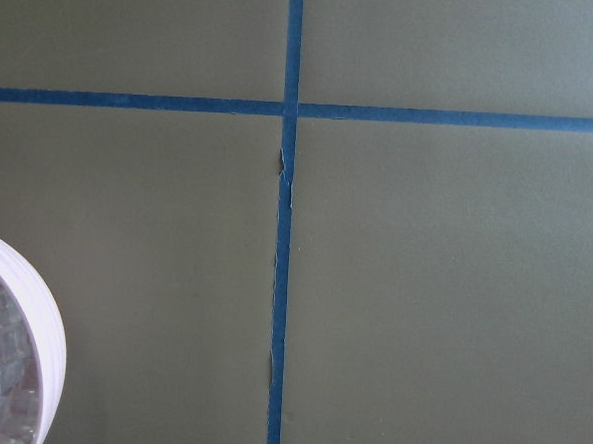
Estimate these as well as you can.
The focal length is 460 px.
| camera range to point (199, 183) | 33 centimetres |
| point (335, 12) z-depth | 33 centimetres |
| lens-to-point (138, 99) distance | 33 centimetres |
